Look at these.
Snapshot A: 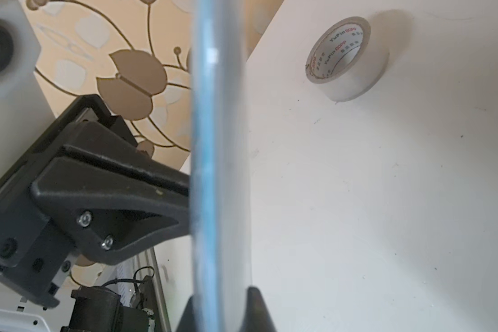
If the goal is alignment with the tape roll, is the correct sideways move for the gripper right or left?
right
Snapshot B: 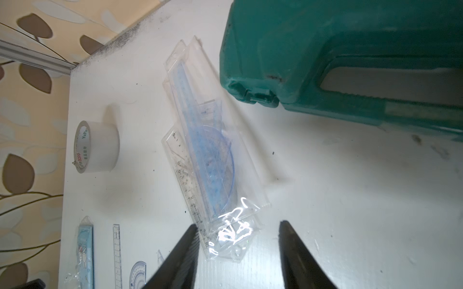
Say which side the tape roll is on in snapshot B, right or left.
left
